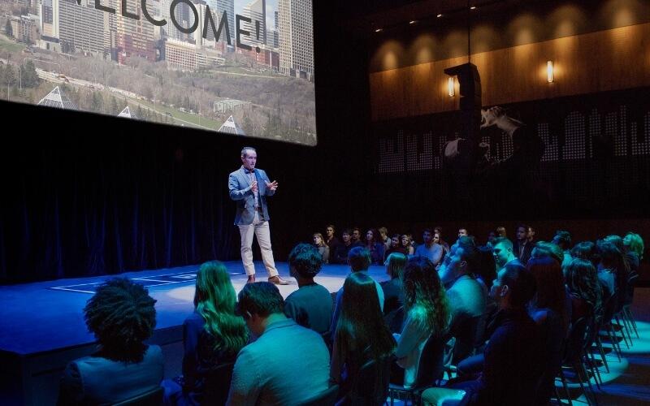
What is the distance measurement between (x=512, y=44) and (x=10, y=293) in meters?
9.55

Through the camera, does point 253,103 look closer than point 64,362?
No

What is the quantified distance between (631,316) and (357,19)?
731 centimetres

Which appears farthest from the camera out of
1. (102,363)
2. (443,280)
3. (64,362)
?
(443,280)

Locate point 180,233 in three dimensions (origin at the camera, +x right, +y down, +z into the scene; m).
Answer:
(-2.70, 0.57, 9.92)

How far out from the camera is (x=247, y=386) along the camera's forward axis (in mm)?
1610

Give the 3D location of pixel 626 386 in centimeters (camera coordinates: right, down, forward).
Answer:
(231, 141, 407)

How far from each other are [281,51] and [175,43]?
1.95 meters

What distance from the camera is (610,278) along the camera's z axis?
4.60 meters

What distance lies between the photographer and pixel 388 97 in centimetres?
1180

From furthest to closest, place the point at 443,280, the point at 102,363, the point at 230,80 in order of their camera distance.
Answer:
1. the point at 230,80
2. the point at 443,280
3. the point at 102,363

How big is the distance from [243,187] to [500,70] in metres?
7.10

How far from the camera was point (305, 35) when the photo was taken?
8383 mm

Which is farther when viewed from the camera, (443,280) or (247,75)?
(247,75)

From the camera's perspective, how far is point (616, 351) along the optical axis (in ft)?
16.0

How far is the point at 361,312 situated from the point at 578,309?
1.83 metres

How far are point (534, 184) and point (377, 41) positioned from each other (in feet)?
15.7

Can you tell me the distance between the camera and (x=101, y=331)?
1786 millimetres

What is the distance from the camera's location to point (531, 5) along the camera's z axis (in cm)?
1029

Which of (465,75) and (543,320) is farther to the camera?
(465,75)

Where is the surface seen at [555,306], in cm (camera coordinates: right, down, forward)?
(119, 54, 275)

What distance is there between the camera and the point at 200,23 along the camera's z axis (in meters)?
6.40

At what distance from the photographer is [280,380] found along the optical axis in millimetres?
1633
